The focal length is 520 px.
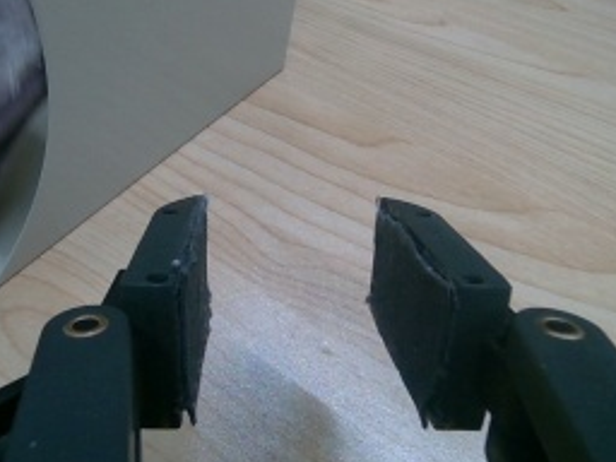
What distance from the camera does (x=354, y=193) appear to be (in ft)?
0.56

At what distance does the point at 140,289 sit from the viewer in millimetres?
68

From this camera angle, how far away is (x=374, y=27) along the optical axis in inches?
9.54

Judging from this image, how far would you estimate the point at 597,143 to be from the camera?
21.3 cm

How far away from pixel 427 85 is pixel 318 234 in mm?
97

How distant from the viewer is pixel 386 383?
0.13 m

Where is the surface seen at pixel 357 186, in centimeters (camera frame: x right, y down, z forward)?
(1.5, -1.5, 17.4)

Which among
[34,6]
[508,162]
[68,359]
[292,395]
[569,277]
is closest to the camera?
[68,359]

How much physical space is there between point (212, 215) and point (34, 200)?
50 millimetres

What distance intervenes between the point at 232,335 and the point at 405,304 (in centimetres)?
5.6

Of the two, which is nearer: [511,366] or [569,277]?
[511,366]

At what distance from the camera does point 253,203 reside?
0.527 feet

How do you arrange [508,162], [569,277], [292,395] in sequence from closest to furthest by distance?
[292,395] < [569,277] < [508,162]

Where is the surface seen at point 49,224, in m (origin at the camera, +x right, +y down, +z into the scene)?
(-0.069, -0.002, 0.132)

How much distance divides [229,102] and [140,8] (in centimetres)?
6.0

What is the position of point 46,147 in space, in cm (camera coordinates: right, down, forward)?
(-6.3, -2.0, 12.0)

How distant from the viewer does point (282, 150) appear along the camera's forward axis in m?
0.18

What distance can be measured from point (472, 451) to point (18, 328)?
0.366 ft

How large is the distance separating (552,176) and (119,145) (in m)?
0.15

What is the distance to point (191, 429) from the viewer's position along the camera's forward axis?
4.52 inches

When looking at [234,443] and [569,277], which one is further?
[569,277]

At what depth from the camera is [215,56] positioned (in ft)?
0.54

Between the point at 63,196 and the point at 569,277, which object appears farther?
the point at 569,277
